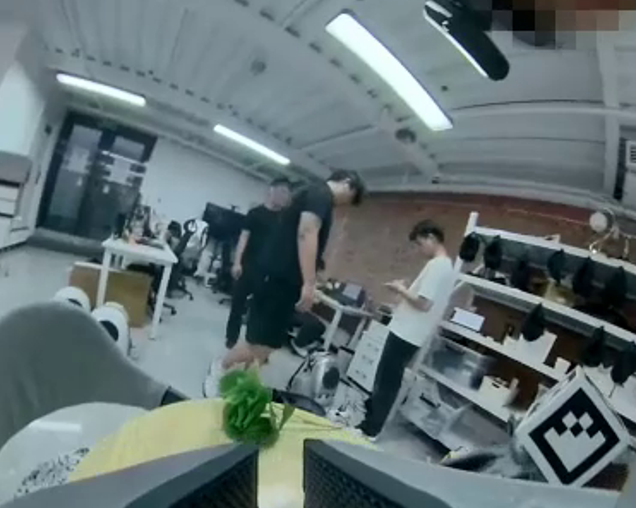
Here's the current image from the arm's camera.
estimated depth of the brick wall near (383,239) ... 12.8 ft
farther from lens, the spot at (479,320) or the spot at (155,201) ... The spot at (155,201)
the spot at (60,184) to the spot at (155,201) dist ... 6.8 ft
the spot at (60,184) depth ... 12.6 ft
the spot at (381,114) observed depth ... 9.1 ft
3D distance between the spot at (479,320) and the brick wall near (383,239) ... 6.5 ft
